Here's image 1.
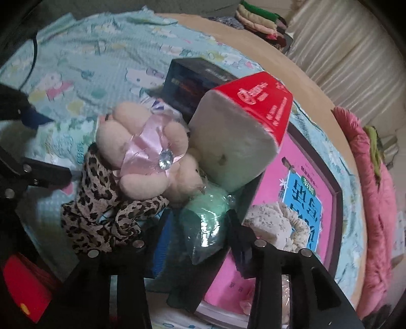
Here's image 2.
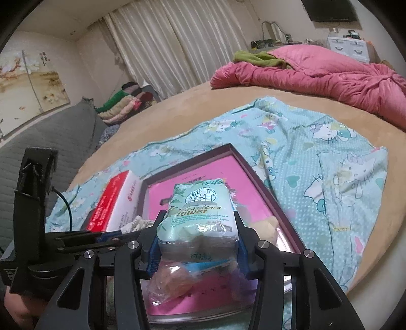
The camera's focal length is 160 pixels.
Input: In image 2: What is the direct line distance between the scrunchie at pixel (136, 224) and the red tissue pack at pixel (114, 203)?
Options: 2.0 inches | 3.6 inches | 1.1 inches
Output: 3.6 inches
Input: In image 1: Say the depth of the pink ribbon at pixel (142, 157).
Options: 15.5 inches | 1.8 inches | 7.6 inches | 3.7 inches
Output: 3.7 inches
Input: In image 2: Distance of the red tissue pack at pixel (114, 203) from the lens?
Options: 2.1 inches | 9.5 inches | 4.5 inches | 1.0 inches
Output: 9.5 inches
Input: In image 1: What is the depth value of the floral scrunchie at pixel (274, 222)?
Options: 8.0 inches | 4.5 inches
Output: 4.5 inches
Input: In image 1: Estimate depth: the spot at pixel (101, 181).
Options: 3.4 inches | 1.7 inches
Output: 3.4 inches
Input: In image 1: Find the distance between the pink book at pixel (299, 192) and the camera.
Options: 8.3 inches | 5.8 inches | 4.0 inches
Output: 8.3 inches
